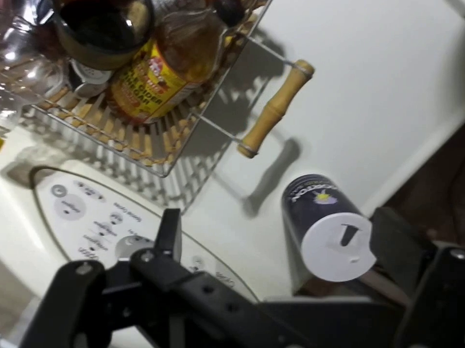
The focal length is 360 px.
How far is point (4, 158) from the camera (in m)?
0.414
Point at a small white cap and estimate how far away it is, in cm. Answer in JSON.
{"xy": [336, 262], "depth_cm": 39.4}
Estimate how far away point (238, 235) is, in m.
0.538
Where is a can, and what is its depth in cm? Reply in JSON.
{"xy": [330, 228], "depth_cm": 38.0}
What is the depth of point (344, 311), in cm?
9.3
